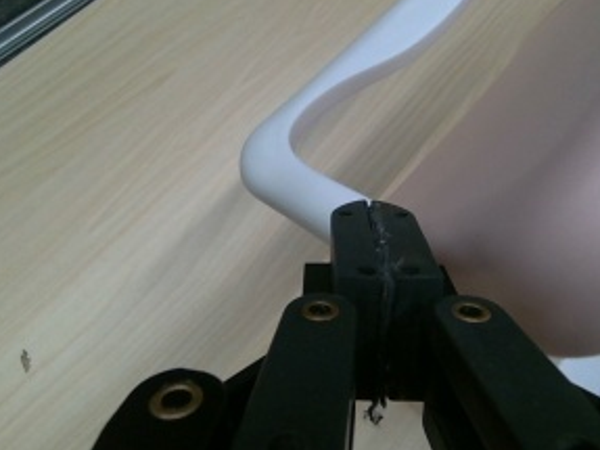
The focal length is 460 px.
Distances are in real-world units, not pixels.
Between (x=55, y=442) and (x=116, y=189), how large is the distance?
0.183m

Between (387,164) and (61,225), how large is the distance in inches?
10.36

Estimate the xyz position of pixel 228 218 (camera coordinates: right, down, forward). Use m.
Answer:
(-0.055, -0.005, 0.363)

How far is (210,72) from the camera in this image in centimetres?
41.0

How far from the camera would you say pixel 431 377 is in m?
0.079

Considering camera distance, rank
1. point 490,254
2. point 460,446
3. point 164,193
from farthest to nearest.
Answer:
point 164,193 → point 490,254 → point 460,446

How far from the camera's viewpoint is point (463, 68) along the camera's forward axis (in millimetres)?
409

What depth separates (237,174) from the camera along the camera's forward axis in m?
0.376

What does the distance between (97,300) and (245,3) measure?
0.300 metres

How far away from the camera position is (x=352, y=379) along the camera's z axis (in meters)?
0.062

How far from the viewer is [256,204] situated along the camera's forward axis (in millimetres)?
367

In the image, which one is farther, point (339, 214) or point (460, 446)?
point (339, 214)

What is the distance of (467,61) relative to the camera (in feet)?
1.350

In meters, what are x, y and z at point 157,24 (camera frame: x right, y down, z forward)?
(-0.132, -0.188, 0.429)

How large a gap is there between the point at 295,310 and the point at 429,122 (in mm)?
352

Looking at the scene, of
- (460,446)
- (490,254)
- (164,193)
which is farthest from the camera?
(164,193)

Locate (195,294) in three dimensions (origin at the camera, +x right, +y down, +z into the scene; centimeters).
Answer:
(-7.7, 5.1, 34.3)

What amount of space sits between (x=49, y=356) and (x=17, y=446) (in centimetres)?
5.7

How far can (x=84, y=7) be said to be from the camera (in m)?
0.438

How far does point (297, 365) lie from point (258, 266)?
0.289 m

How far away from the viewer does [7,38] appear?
121.2 cm

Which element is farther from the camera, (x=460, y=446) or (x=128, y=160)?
(x=128, y=160)

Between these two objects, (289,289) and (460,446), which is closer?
(460,446)
